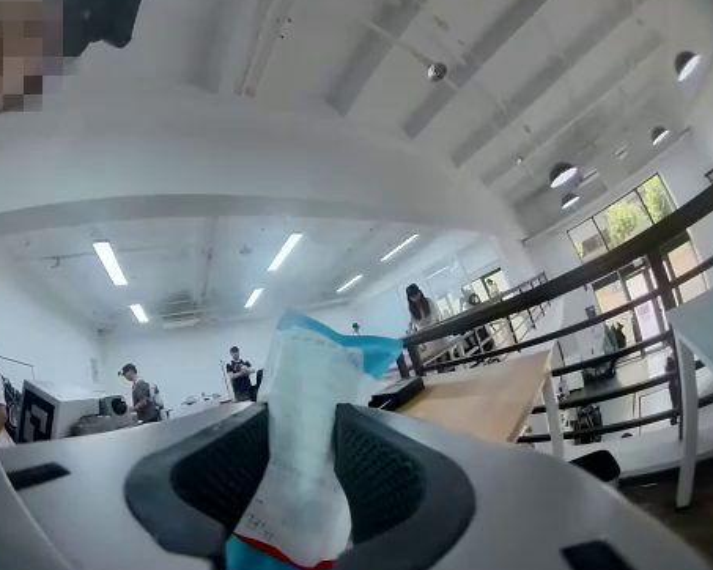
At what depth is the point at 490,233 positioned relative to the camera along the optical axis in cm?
458.1

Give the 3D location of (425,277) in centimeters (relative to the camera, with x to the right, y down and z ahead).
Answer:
(205.1, -20.8, 707.8)

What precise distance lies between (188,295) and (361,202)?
5295 mm

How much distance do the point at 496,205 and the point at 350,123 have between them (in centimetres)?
478.9

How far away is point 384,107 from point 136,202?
330.5 centimetres

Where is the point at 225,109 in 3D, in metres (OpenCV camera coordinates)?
(-1.057, -1.548, 1.567)

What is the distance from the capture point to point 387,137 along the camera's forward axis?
3189 mm

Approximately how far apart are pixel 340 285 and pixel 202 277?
152.30 inches

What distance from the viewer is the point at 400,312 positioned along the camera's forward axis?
7.206m

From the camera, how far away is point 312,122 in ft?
7.246

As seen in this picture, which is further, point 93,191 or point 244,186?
point 244,186

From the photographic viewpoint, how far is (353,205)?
2.029 metres

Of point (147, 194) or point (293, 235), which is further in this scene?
point (293, 235)

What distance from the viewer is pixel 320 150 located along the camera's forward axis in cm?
206.1

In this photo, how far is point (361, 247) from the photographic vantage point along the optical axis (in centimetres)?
677.5

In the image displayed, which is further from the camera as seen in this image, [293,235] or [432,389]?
[293,235]

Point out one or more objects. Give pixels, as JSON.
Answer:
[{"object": "packet", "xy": [315, 377]}]

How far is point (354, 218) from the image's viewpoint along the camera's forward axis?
225.8 cm
